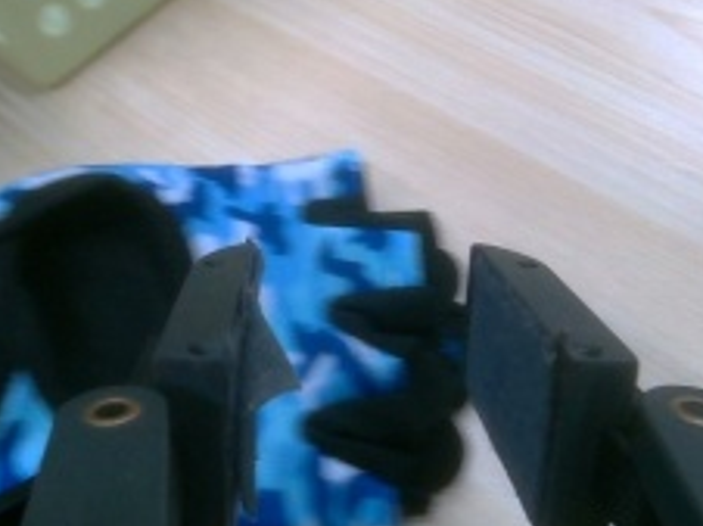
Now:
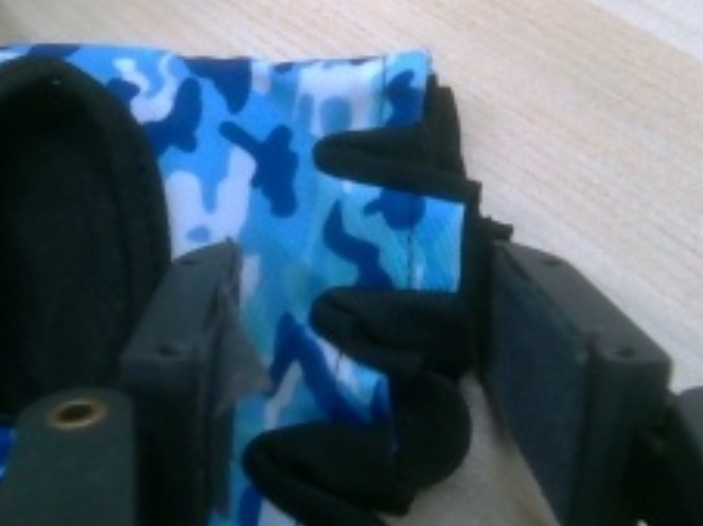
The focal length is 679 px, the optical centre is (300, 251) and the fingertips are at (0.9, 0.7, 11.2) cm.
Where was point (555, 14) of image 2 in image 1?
[487, 156]
